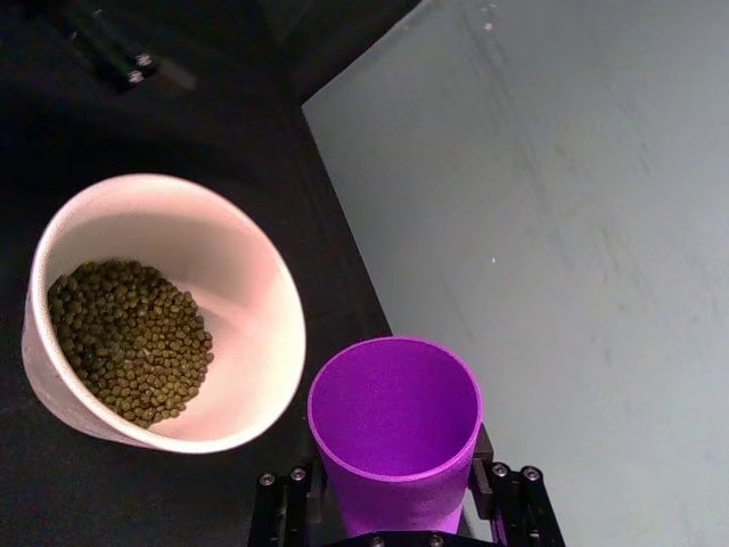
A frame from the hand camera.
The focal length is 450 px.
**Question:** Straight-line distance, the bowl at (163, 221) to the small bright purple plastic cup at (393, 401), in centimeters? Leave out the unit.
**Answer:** 15.8

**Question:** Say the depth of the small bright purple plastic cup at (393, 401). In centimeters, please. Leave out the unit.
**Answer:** 16.6

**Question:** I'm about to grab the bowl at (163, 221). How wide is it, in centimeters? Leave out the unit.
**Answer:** 13.2

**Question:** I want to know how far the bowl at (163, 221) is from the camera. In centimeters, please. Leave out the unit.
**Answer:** 23.9

